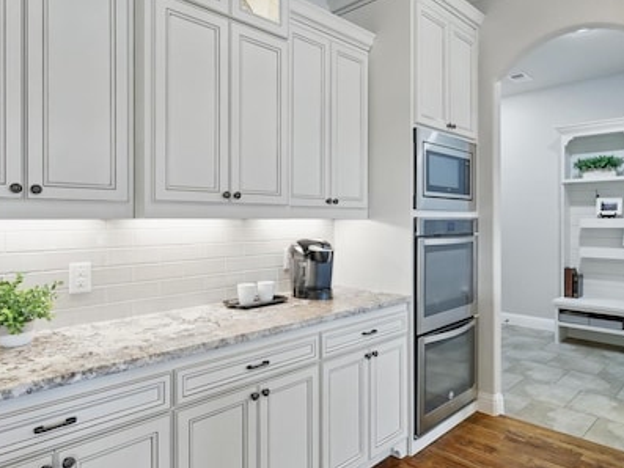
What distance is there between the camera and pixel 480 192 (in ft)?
10.7

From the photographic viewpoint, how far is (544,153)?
546cm

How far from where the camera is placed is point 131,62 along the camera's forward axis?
6.25 ft

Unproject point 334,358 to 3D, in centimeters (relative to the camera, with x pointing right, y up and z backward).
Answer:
(11, -60, -227)

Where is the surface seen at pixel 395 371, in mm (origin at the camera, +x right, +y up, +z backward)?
(478, -774, -2620)

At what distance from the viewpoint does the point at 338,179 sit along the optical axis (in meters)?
2.70

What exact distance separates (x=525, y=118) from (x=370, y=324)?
14.5 ft

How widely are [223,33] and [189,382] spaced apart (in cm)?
148

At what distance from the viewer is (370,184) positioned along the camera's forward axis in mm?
2891

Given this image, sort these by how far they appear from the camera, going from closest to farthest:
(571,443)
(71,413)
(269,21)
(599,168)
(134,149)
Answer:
(71,413), (134,149), (269,21), (571,443), (599,168)

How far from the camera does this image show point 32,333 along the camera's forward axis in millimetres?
1801

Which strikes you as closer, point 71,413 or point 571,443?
point 71,413

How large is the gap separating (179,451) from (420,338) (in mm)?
1507

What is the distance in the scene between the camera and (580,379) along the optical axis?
3.85 meters

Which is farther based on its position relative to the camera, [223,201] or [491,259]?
[491,259]

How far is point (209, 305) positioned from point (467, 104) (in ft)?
6.93

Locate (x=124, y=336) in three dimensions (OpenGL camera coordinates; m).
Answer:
(-0.71, -0.39, -1.90)

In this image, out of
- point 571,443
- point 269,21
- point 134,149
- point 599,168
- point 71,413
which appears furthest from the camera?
point 599,168

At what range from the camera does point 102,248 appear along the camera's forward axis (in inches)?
84.9

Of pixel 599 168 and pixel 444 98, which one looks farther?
pixel 599 168

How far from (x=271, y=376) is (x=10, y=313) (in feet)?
3.14

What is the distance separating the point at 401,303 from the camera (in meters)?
2.62

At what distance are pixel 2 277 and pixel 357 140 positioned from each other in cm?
185
